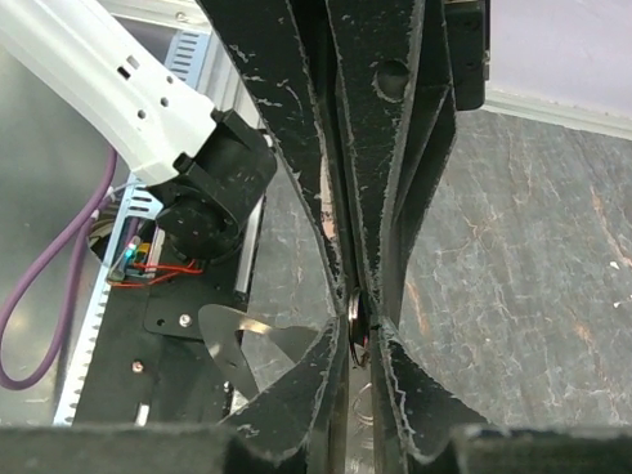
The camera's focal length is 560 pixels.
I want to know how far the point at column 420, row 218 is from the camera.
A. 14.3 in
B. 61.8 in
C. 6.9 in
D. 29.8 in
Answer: C. 6.9 in
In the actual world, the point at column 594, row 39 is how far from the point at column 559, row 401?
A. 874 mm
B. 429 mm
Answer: B. 429 mm
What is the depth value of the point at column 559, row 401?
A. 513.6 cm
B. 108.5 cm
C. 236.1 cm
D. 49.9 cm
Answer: D. 49.9 cm
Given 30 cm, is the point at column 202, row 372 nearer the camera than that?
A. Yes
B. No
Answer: B. No
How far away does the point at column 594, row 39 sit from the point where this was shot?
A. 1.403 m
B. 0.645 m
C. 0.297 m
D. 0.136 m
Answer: B. 0.645 m
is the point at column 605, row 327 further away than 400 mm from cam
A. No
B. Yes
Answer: B. Yes
